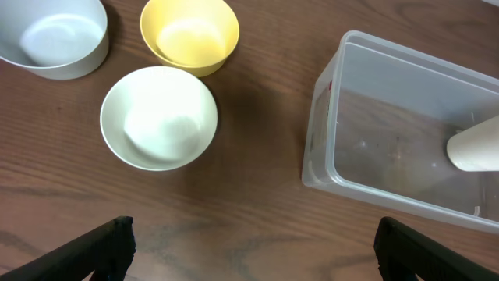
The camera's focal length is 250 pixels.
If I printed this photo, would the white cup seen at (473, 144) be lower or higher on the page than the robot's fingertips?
Higher.
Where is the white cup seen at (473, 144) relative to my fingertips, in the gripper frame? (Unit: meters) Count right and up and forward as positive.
[0.297, -0.080, 0.228]
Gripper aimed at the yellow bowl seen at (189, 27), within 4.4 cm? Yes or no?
No.
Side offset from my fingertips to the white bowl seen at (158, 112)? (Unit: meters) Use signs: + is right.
-0.114
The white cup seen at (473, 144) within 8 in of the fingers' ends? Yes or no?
No.
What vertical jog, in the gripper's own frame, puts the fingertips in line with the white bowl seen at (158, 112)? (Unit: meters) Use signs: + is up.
-0.033
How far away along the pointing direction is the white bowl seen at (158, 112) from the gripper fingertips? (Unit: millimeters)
225
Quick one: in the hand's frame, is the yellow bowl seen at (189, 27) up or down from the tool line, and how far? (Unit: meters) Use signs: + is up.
0.059
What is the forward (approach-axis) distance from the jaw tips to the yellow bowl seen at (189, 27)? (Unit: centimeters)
32.3
